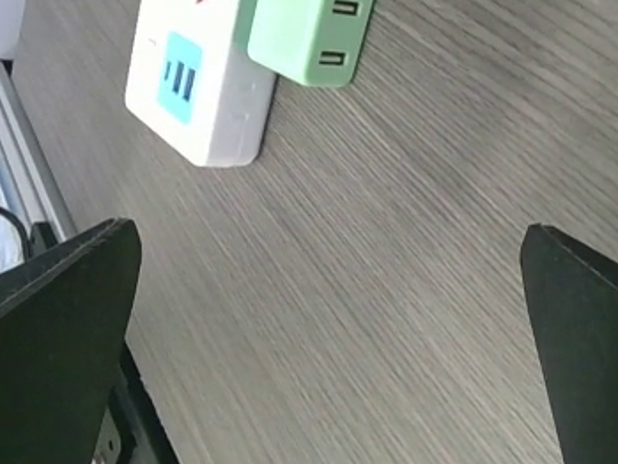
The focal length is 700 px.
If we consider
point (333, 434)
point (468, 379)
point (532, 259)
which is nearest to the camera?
point (532, 259)

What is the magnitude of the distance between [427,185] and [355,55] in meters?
0.06

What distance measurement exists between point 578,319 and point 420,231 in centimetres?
11.2

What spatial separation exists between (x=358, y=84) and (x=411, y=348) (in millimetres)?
93

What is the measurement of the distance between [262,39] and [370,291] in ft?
0.32

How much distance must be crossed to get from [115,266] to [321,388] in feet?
0.50

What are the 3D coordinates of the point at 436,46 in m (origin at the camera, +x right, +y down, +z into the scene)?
(0.041, -0.059, 0.214)

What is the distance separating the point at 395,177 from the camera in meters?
0.23

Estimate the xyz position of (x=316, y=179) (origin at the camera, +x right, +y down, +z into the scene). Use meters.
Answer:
(0.003, -0.021, 0.269)

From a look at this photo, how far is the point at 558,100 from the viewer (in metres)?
0.18

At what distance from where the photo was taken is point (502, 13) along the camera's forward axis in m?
0.19

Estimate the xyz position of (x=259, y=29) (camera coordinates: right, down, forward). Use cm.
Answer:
(-1.7, -7.2, 24.0)

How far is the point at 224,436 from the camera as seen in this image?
33.9 cm

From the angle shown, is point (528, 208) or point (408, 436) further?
point (408, 436)

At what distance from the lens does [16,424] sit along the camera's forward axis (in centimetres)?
10.0

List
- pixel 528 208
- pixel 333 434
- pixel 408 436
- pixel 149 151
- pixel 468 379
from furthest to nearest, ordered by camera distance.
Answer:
pixel 149 151 > pixel 333 434 > pixel 408 436 > pixel 468 379 > pixel 528 208

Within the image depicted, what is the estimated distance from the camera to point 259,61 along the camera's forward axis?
0.24 metres

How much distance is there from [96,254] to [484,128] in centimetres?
12.2

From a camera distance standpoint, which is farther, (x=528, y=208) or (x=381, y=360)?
(x=381, y=360)

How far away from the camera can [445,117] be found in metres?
0.21

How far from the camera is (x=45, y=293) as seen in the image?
0.11 meters

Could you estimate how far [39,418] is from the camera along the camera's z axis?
0.11m

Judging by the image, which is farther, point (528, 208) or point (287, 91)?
point (287, 91)
